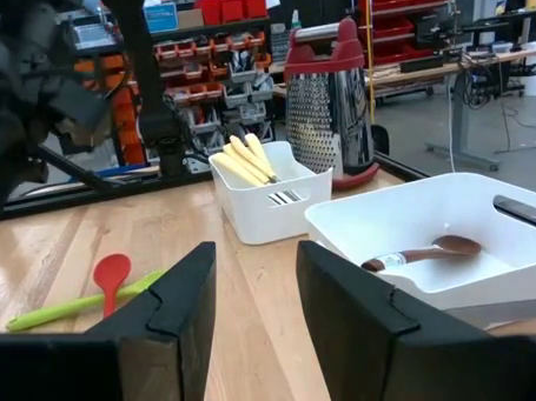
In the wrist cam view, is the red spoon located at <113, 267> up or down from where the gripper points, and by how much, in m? 0.18 down
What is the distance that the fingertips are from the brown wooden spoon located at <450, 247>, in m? 0.37
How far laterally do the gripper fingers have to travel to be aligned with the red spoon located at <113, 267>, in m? 0.13 to the left
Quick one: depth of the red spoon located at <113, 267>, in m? 0.45
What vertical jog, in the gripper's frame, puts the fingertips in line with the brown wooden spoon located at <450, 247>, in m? 0.14 down
